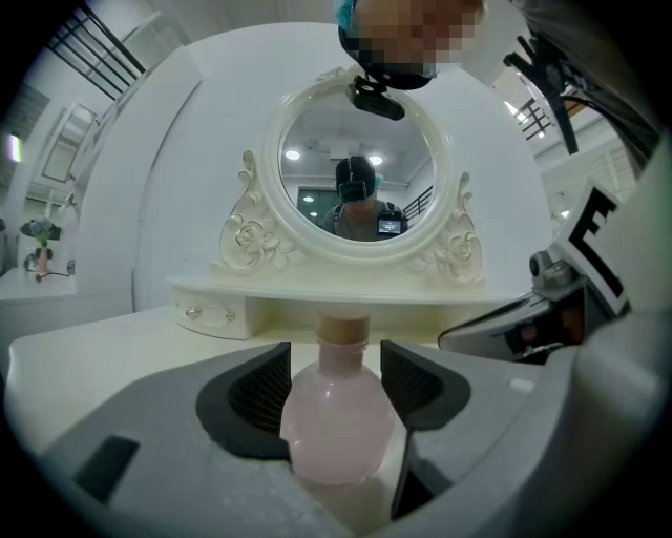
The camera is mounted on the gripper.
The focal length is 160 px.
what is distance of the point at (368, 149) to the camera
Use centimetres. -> 37.6 cm
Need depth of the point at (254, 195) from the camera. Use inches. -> 12.9 in
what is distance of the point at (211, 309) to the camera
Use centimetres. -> 21.3 cm
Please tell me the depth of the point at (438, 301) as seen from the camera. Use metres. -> 0.218 m
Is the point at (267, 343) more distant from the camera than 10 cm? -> Yes
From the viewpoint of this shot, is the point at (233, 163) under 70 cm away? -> Yes
